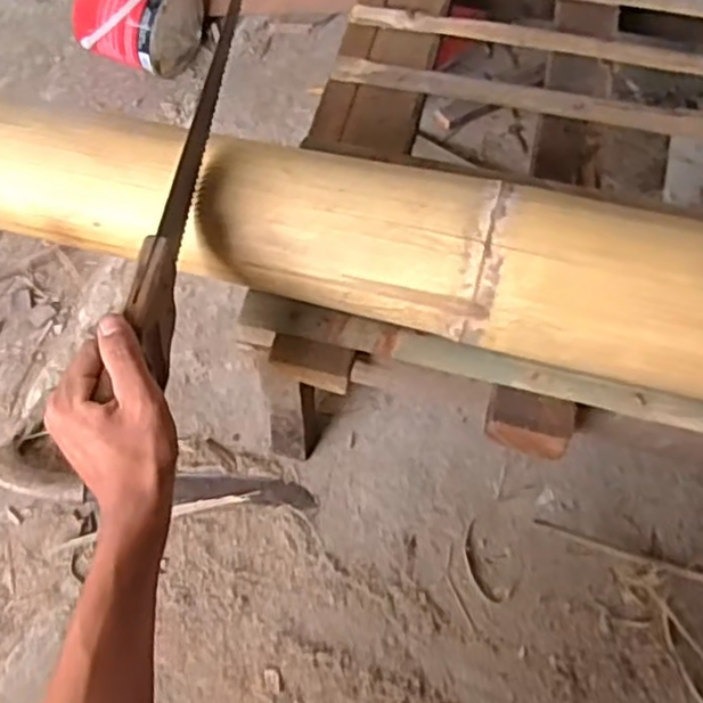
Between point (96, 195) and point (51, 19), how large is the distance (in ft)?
3.05

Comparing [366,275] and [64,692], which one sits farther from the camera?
[366,275]

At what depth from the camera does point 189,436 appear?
0.89 meters

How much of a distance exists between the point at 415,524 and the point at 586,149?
1.394ft

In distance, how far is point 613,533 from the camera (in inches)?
34.25

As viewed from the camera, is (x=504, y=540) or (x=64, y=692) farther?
(x=504, y=540)

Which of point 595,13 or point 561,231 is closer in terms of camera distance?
point 561,231

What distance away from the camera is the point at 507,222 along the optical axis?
510mm

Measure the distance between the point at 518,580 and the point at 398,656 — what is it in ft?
0.48

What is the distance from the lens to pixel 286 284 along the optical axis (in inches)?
21.48

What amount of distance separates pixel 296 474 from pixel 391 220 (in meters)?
0.43

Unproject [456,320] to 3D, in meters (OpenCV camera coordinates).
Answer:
(0.067, -0.024, 0.531)

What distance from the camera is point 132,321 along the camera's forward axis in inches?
17.96

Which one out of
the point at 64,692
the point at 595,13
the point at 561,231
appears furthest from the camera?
the point at 595,13

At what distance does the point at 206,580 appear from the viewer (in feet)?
2.67

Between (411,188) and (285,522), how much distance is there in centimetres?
45.2

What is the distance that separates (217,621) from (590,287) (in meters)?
0.52

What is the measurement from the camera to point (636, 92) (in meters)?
1.14

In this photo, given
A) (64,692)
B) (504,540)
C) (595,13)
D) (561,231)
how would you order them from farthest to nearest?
(504,540) → (595,13) → (561,231) → (64,692)

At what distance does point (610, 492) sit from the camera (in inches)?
35.08

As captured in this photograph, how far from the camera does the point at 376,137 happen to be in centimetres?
68.5

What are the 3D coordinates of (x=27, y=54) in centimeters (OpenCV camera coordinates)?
(-57.1, -52.4, 120.9)

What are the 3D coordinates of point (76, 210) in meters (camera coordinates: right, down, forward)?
(-0.215, -0.110, 0.552)
